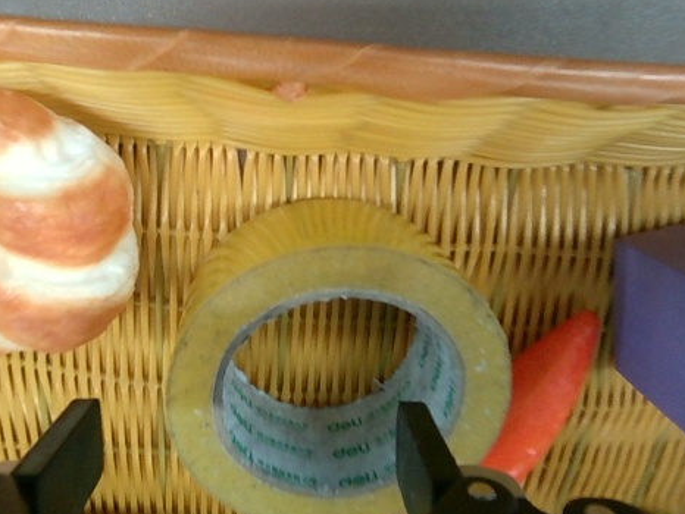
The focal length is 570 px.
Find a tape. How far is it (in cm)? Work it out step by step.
Position in the image: (303, 469)
Endpoints: (202, 483), (449, 261)
Apparent span = sqrt((449 - 202)^2 + (483 - 261)^2) = 332 px
True span: about 11.2 cm
Depth = focal length * true span / apparent span = 570 * 11.2 / 332 = 19.2 cm
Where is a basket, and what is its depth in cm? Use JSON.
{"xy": [525, 163], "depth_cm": 20.5}
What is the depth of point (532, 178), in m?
0.215
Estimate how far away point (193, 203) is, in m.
0.213
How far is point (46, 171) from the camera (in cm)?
15.8
